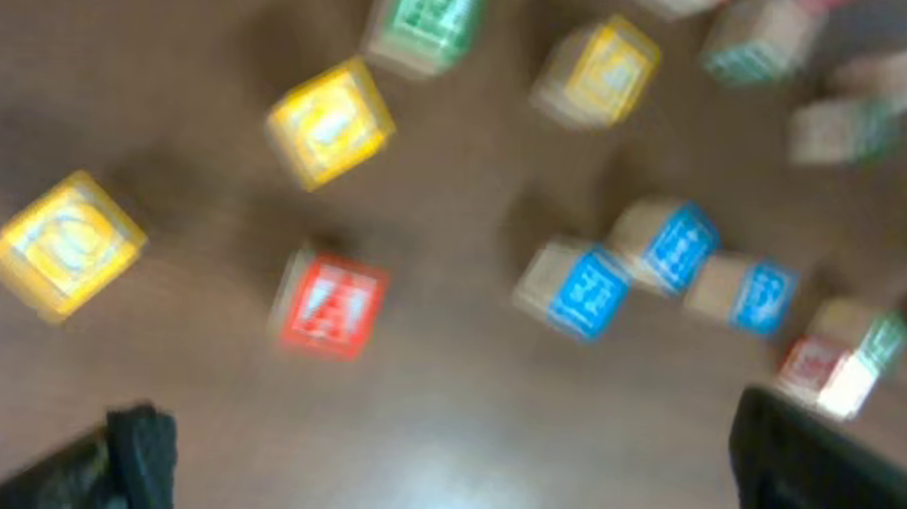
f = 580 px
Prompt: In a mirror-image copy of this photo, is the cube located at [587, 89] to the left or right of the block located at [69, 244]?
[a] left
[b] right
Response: a

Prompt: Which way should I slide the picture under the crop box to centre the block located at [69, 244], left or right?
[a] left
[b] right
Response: b

